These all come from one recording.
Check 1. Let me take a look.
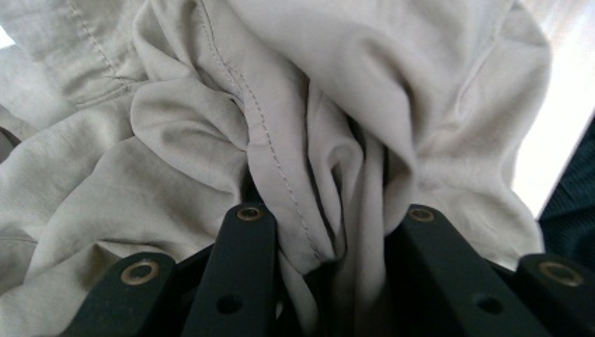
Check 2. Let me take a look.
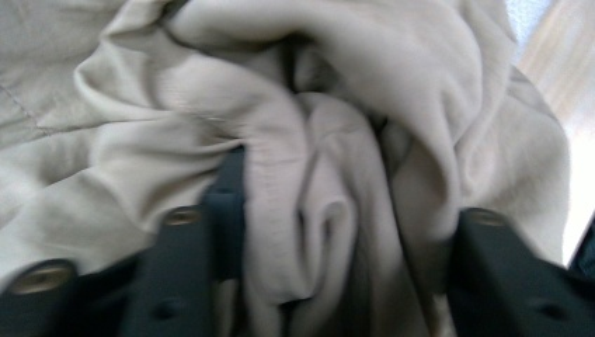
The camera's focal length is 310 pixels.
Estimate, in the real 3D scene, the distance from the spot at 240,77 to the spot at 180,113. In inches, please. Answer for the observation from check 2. 1
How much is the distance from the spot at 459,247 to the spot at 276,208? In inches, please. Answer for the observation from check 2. 2
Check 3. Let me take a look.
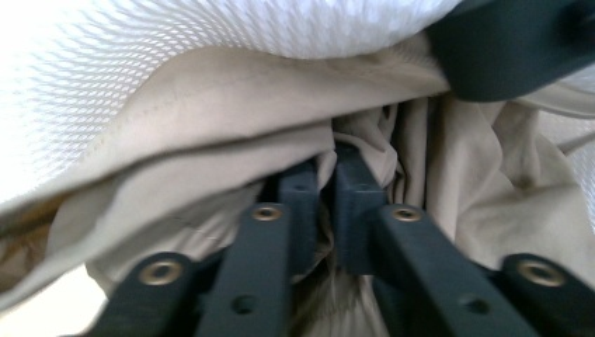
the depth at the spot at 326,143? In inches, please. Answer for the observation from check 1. 3
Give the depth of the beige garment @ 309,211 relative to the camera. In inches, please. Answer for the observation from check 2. 3
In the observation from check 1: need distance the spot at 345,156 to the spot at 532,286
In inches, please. 2
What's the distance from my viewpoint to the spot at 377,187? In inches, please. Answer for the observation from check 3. 3
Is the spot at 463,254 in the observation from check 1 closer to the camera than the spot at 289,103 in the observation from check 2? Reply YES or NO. YES.
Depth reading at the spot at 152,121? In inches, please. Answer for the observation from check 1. 4
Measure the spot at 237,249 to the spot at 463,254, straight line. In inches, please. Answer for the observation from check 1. 2
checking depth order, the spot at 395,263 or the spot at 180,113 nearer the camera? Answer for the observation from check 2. spot at 395,263
